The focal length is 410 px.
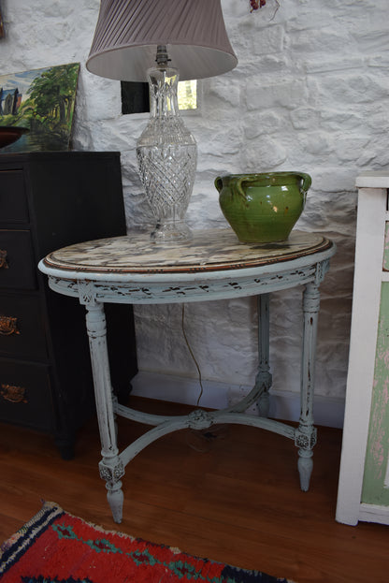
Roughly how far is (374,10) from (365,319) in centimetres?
103

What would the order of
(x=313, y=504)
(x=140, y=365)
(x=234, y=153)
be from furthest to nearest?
1. (x=140, y=365)
2. (x=234, y=153)
3. (x=313, y=504)

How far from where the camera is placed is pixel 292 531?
1.22 metres

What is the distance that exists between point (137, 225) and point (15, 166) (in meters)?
0.63

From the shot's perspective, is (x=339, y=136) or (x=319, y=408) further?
(x=319, y=408)

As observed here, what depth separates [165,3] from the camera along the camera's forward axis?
3.40 ft

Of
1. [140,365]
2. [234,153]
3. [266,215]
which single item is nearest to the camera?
[266,215]

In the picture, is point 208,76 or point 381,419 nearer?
point 381,419

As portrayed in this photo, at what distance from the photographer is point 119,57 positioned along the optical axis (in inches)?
52.2

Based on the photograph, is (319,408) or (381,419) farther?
(319,408)

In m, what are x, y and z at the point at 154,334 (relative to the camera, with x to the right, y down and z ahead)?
(-0.19, 0.20, 1.96)

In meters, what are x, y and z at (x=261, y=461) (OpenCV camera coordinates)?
(0.25, 0.63, 1.54)

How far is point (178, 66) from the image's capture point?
1386 millimetres

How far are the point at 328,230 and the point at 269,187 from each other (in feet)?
1.82

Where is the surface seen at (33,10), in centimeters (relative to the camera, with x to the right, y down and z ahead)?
(-70, -121, 179)

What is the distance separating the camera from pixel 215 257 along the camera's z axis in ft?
3.38

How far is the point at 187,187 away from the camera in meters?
1.32

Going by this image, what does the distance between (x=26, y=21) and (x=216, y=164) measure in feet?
3.53

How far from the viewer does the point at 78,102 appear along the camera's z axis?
1792 mm

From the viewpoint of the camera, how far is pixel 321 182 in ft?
4.98

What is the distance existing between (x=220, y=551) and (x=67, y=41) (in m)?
1.99

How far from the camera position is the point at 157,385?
1992mm

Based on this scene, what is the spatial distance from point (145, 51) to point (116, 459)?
1.28 m
